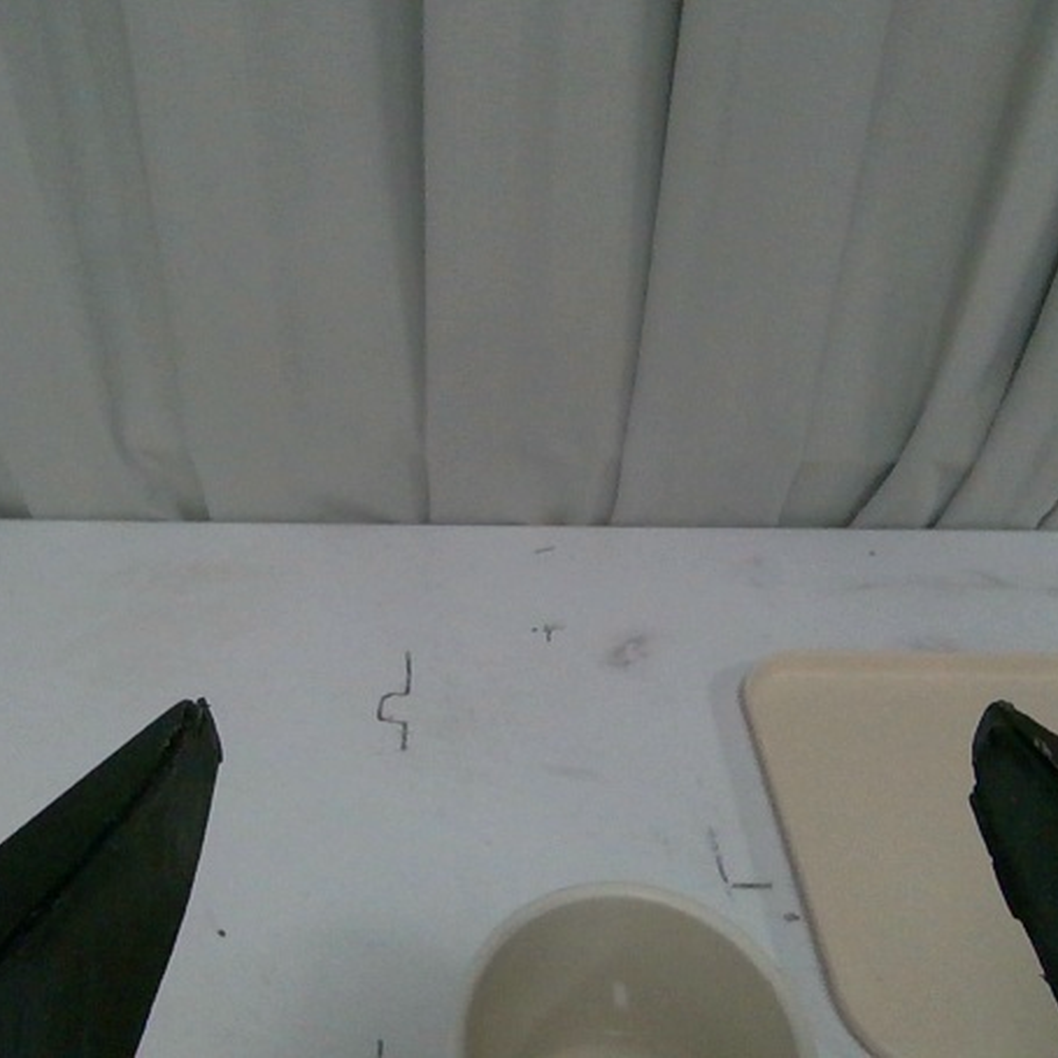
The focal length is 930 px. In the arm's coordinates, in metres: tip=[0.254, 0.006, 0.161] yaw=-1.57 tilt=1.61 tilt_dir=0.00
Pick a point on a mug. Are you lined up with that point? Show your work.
Mug: at (622, 991)
Going straight down, the gripper lands: below the picture
Gap right in the picture ~ 0.040 m
Gap up in the picture ~ 0.111 m
Picture right, in the arm's axes = (cos(yaw), sin(yaw)) = (cos(-1.57), sin(-1.57)) = (0.001, -1.000)
Picture up, in the arm's axes = (-sin(yaw), cos(yaw)) = (1.000, 0.001)
Move = gap right * picture right + gap up * picture up = 0.040 * (0.001, -1.000) + 0.111 * (1.000, 0.001) = (0.111, -0.040) m
Goal = tip + move = (0.254, 0.006) + (0.111, -0.040) = (0.365, -0.034) m
Length of the move = sqrt(0.111**2 + (-0.040)**2) = 0.118 m
Lined up (within 0.02 m)? 0.118 >= 0.02, so no
